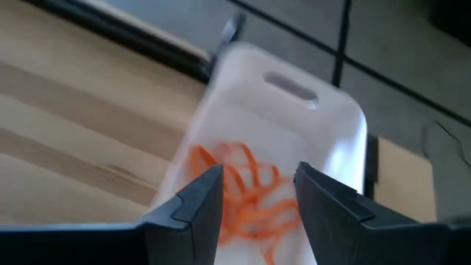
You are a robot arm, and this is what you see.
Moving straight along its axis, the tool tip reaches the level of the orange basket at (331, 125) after 129 mm.
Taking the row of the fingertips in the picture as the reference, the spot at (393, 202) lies below it.
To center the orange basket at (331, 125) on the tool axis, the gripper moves 80 mm to the right and 21 mm down.
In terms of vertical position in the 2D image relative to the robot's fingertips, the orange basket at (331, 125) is further up.
